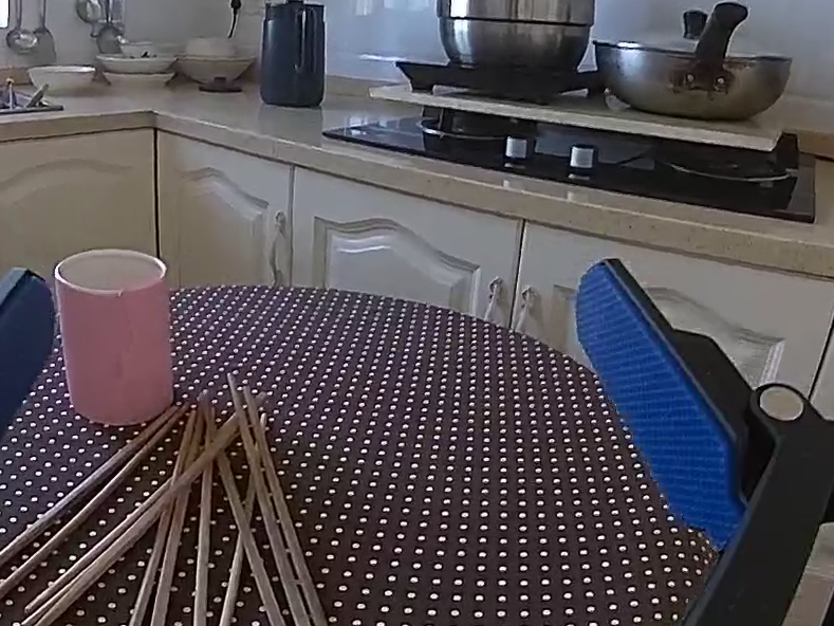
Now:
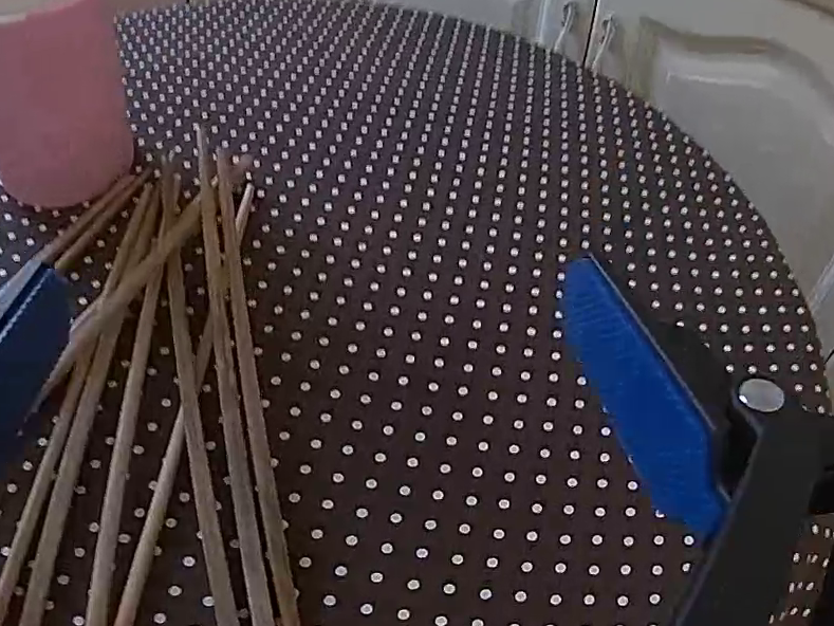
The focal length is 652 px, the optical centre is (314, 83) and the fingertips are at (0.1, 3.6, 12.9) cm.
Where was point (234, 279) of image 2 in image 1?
[266, 461]
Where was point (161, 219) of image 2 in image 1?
[206, 432]
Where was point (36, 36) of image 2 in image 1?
[121, 306]
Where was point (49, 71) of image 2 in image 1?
[127, 330]
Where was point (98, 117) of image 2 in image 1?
[157, 366]
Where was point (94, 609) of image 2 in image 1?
out of view
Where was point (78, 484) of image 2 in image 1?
[173, 586]
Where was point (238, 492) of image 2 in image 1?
[286, 583]
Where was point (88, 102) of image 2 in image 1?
[151, 354]
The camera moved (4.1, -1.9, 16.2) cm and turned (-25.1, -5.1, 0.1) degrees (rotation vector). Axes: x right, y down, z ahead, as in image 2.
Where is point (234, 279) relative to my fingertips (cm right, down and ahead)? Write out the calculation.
In image 1: (266, 461)
Lens distortion: too large to triangulate
Depth: about 29.0 cm
Right of the camera: about -3.7 cm
Down from the camera: about 9.1 cm
Offset = (right, down, depth) - fingertips = (-3.7, 9.1, 29.0) - (0.1, 3.6, 12.9) = (-3.8, 5.5, 16.1) cm
Between the fingers? no
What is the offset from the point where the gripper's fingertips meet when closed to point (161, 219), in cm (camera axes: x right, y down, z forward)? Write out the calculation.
In image 1: (206, 432)
Lens distortion: too large to triangulate
Depth: about 33.1 cm
Right of the camera: about -8.1 cm
Down from the camera: about 7.1 cm
Offset = (right, down, depth) - fingertips = (-8.1, 7.1, 33.1) - (0.1, 3.6, 12.9) = (-8.2, 3.5, 20.2) cm
Between the fingers? no
